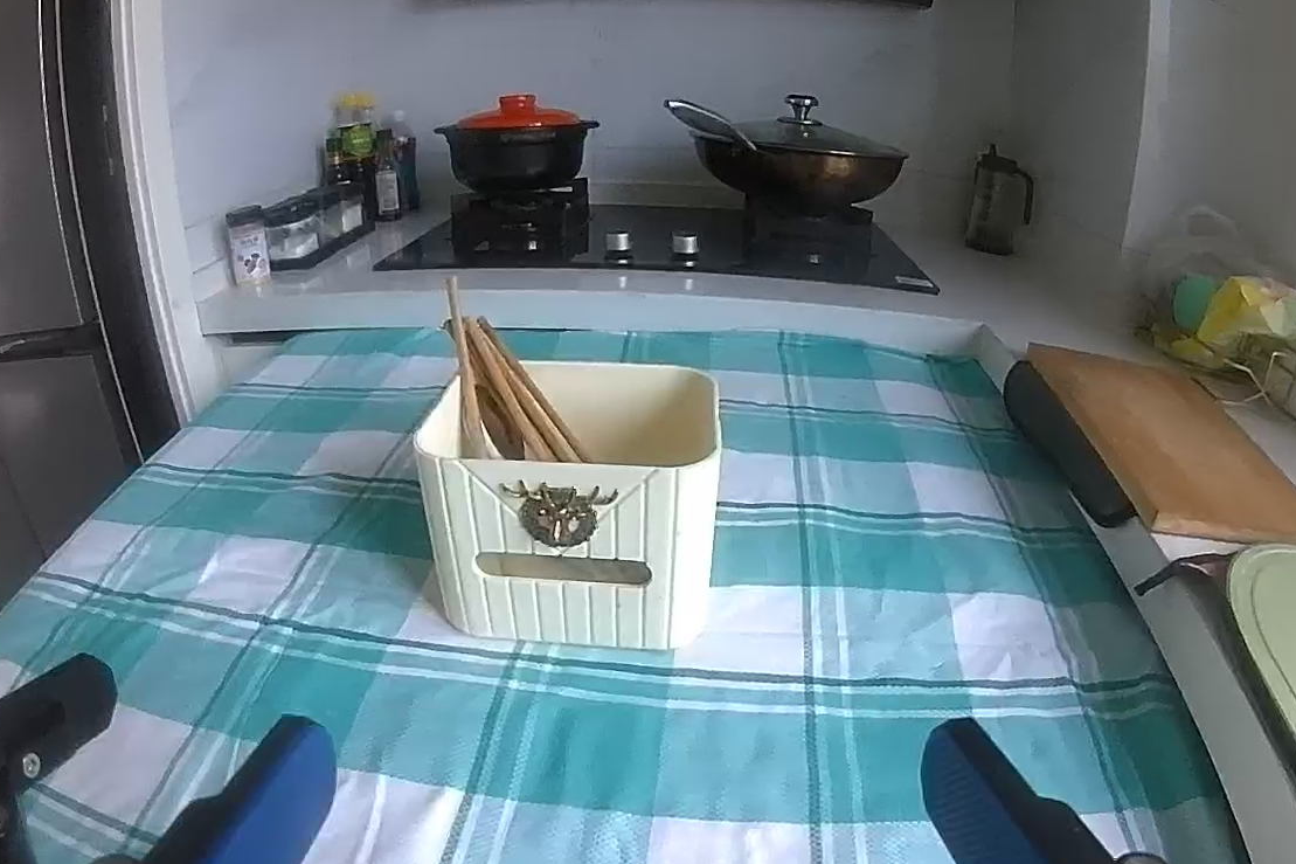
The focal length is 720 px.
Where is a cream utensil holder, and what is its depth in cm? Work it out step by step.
Location: (601, 550)
Edges: (423, 497), (715, 509)
Apparent size = √((715 - 423)² + (509 - 497)²) = 292 px
Physical size ≈ 15.4 cm
Depth = focal length × physical size / apparent size = 720 × 15.4 / 292 = 38.0 cm
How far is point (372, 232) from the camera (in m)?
1.128
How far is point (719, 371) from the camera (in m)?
0.749
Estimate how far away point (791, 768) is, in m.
0.344
